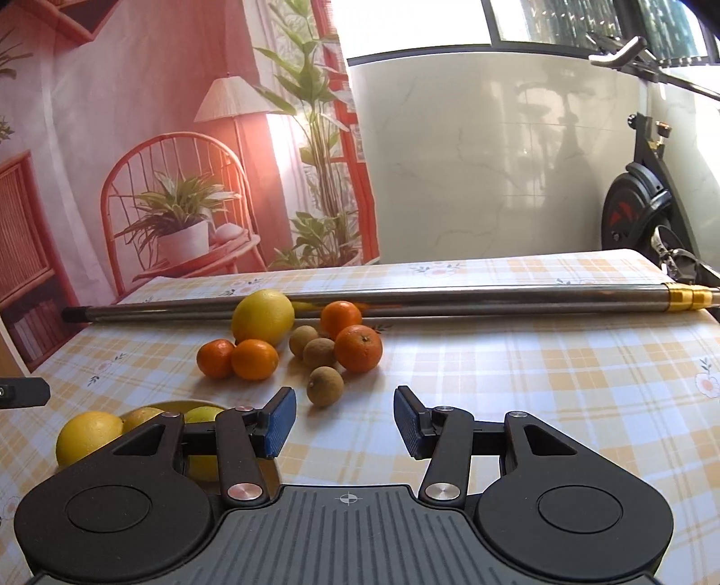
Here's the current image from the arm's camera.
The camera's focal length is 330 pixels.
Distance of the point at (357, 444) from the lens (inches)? Roughly 8.0 in.
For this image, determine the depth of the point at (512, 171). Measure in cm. 113.2 cm.
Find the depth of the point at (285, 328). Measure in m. Estimated at 0.309 m.
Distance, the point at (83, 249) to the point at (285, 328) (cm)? ~62.8 cm
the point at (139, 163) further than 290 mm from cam yes
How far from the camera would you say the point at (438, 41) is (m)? I'd say 1.034 m.
